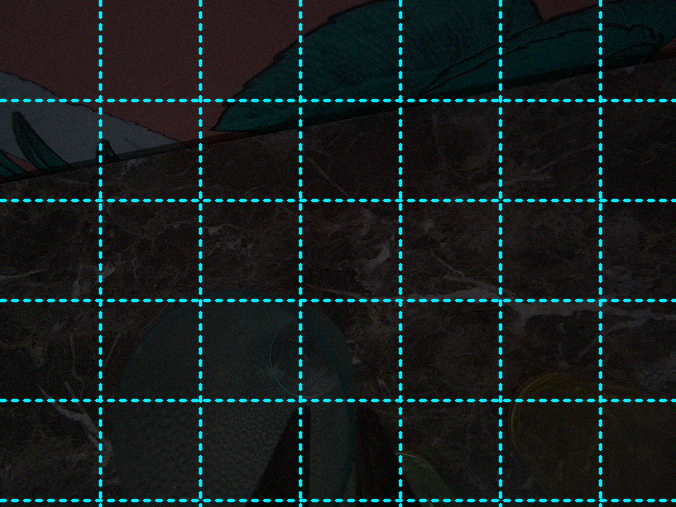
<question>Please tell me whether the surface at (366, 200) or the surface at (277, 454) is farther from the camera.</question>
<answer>the surface at (366, 200)</answer>
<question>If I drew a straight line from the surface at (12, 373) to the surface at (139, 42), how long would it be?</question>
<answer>around 260 mm</answer>
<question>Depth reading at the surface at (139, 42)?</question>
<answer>around 164 mm</answer>
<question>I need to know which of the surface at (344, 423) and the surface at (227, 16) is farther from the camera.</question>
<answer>the surface at (227, 16)</answer>
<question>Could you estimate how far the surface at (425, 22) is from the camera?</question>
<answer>around 175 mm</answer>
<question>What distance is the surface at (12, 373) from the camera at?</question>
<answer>around 221 mm</answer>
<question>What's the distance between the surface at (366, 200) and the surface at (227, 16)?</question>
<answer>around 128 mm</answer>
